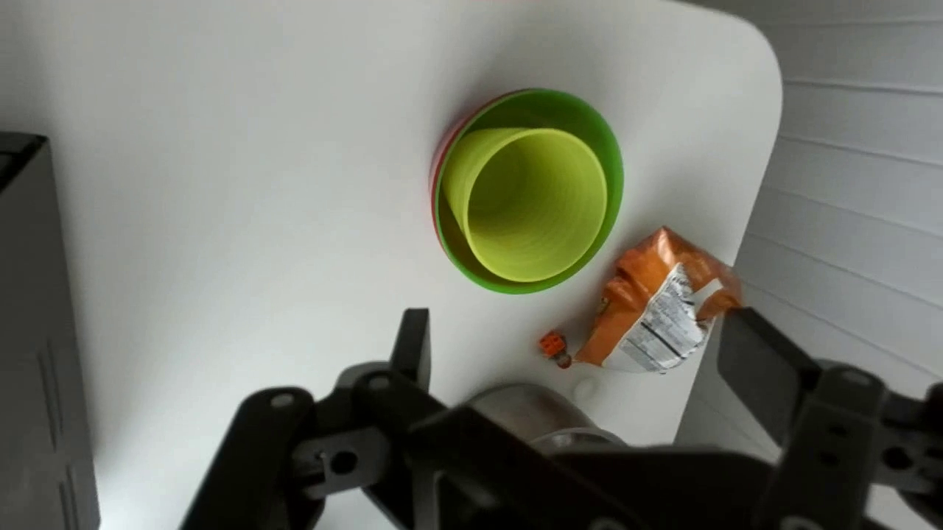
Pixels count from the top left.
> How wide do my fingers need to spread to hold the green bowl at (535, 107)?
4.7 inches
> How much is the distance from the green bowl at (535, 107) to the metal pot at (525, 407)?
8.8 inches
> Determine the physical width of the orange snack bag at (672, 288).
3.3 inches
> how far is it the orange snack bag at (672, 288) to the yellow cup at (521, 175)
5.6 inches
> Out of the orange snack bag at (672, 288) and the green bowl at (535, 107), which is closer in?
The green bowl
